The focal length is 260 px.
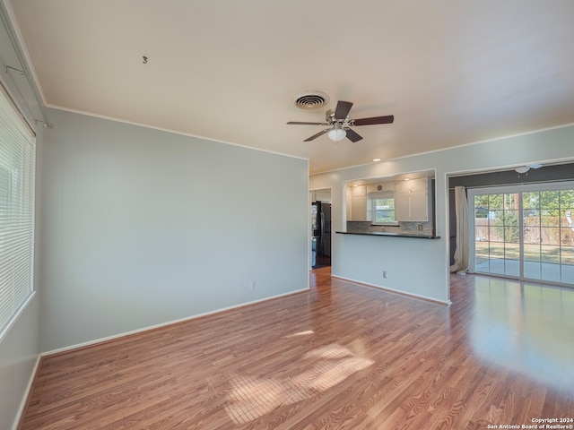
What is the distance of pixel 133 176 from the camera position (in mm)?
3033

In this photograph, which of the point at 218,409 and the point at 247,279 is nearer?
the point at 218,409

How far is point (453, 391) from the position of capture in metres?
2.05

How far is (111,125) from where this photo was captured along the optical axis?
2.90 m

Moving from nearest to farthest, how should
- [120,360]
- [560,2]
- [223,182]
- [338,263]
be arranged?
[560,2] < [120,360] < [223,182] < [338,263]

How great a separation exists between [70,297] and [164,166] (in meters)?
1.72

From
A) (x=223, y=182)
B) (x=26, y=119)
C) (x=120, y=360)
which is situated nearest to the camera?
(x=26, y=119)

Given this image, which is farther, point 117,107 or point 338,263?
point 338,263

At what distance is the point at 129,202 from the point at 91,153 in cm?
62

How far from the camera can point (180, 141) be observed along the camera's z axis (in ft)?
11.1

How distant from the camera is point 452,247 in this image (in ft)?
21.9

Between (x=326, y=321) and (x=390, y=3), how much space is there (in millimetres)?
3283

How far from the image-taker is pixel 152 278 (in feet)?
10.4

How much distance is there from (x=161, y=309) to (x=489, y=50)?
3955 millimetres

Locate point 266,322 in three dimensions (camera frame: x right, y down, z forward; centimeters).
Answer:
(-26, 140, 339)

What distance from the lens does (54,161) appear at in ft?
8.48

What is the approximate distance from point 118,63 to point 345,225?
4.75 metres

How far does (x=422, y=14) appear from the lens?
1420mm

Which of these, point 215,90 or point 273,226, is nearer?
point 215,90

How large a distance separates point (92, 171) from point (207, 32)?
2.12 metres

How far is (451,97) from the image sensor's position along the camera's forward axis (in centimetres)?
234

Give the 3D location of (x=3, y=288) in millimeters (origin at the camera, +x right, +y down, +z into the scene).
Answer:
(-1543, 397, 1417)

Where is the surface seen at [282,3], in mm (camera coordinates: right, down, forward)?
(-21, -1097, 1349)
